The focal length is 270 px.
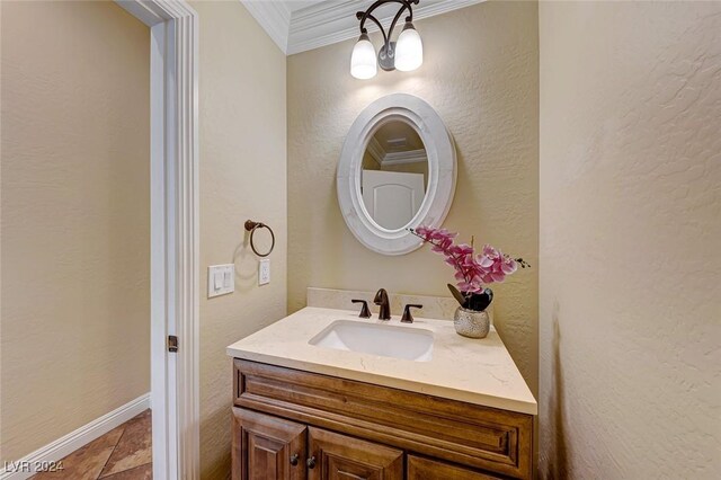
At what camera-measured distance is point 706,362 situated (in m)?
0.38

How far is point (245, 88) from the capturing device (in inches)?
49.1

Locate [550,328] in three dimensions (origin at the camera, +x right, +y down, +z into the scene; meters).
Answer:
(0.70, 0.32, 0.99)

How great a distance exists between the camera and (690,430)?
401 mm

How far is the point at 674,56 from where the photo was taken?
1.44ft

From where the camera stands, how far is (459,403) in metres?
0.69

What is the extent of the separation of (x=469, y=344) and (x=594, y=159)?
2.21 feet

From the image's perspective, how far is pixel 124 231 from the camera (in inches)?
67.7

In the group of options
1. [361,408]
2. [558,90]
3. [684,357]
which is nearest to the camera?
[684,357]

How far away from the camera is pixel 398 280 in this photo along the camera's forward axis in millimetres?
1317

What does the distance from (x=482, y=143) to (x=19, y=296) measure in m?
2.26

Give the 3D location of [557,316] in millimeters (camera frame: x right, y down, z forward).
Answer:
(672, 260, 925)

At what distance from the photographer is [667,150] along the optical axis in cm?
46

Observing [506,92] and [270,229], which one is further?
[270,229]

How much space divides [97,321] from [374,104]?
1.99m

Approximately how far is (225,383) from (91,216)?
1.29 meters

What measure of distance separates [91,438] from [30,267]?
1.02 m

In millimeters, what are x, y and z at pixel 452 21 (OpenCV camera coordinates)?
(424, -1007, 1249)

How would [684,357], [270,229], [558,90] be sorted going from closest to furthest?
[684,357]
[558,90]
[270,229]

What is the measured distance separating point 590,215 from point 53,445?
251cm

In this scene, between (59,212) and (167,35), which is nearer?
(167,35)

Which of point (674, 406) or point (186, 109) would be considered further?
point (186, 109)

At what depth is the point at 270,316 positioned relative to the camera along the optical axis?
140 centimetres
